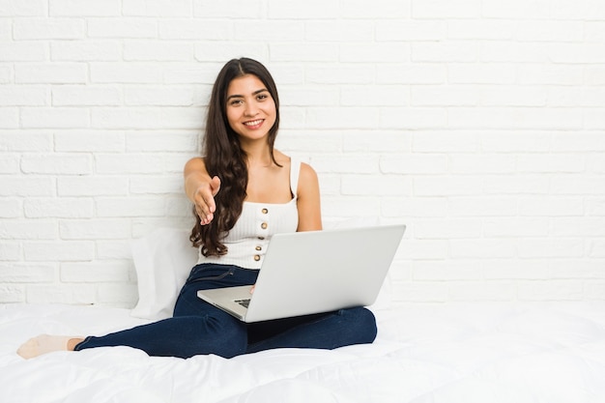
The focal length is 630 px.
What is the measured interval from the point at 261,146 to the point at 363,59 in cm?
48

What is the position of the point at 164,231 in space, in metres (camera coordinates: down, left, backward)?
(0.10, 0.48, -2.18)

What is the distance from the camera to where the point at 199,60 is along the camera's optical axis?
7.30 feet

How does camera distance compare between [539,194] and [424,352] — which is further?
[539,194]

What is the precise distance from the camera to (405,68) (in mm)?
2275

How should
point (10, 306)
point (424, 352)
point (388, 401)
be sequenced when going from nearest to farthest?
point (388, 401) → point (424, 352) → point (10, 306)

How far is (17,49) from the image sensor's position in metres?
2.20

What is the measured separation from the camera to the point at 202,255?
6.82ft

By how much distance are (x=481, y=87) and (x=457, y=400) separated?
142 cm

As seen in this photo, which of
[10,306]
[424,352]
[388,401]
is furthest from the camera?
[10,306]

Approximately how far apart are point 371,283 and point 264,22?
1.06 metres

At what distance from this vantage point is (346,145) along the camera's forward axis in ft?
7.50

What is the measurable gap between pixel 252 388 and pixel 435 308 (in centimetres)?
98

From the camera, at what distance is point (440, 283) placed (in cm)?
236

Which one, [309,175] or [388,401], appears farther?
[309,175]

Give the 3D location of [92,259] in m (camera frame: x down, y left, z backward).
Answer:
(0.21, 0.76, -2.28)

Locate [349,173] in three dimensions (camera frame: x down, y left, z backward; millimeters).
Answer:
(-102, -170, -2299)

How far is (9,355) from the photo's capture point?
4.67 ft

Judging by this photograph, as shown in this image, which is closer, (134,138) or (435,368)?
(435,368)

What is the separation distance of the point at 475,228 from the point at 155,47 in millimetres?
1329

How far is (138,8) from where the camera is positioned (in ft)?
7.21

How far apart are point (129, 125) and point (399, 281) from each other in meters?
1.13

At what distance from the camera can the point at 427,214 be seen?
2330mm
